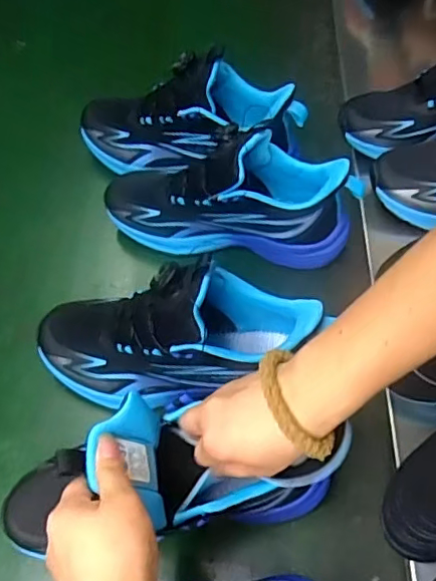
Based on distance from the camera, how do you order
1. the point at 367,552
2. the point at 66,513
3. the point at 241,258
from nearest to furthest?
the point at 66,513 → the point at 367,552 → the point at 241,258

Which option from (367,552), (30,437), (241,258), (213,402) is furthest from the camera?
(241,258)

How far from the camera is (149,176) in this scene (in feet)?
2.010

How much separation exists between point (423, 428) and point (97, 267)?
0.367 meters

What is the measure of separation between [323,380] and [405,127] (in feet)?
1.256

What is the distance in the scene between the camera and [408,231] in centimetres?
58.4

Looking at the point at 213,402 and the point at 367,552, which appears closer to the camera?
the point at 213,402

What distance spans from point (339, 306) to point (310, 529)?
23.6 cm

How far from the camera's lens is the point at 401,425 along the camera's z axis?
1.644ft

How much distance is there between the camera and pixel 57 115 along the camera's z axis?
758 mm

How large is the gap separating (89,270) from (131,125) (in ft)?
0.548

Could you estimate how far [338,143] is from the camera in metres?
0.693

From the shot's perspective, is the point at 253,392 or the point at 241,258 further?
the point at 241,258

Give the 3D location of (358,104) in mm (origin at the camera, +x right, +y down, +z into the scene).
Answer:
(154, -204, 610)

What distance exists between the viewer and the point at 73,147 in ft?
2.281

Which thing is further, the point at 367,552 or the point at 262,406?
the point at 367,552

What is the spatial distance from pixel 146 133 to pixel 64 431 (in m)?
0.322

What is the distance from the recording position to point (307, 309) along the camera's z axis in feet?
1.445

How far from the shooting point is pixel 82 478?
0.350m

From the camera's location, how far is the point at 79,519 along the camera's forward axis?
307mm

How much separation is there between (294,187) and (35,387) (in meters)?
0.321

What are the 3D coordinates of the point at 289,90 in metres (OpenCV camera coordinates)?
(0.073, -0.200, 0.563)

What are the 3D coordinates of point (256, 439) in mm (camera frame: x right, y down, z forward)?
(23, 88, 328)
